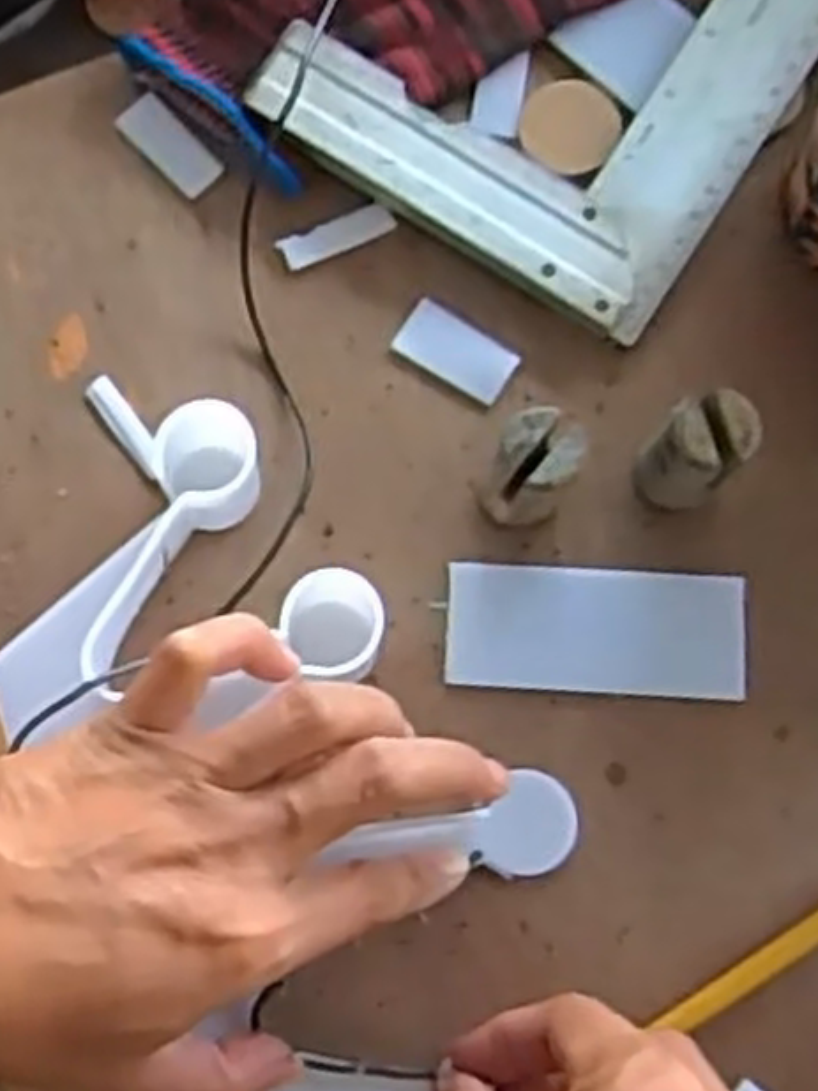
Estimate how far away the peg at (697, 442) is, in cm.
41.0
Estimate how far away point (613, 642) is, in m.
0.42
